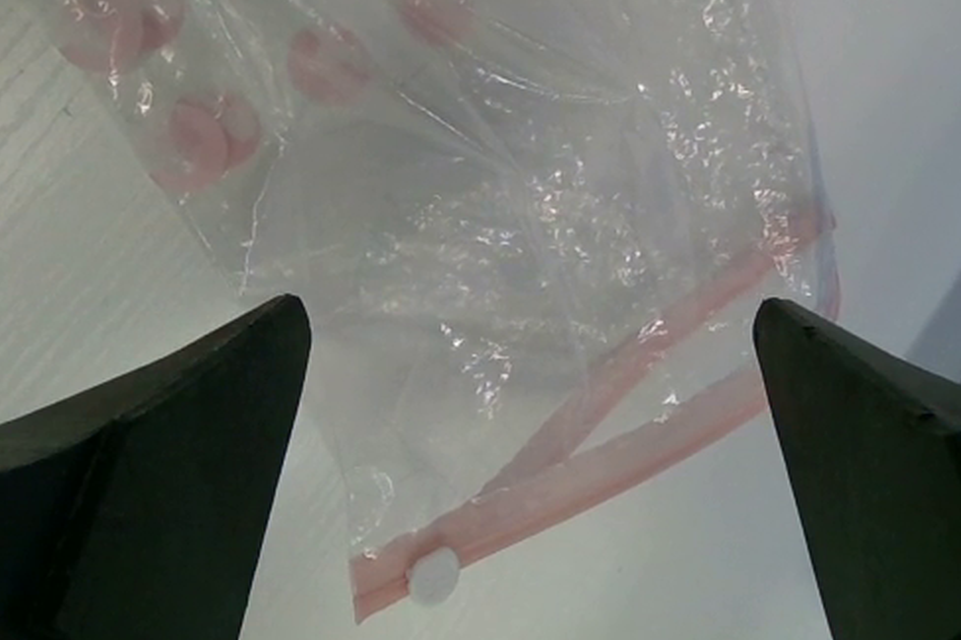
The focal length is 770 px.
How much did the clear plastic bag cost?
Can't tell from the photo.
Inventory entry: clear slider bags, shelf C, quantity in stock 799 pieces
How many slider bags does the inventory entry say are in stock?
The entry lists 799 pieces in stock.
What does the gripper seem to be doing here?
It seems to be handling a clear zip bag, perhaps to open or close it.
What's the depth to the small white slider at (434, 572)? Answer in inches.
~8.1 in
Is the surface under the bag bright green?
No, it's whitish.
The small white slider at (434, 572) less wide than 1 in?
yes
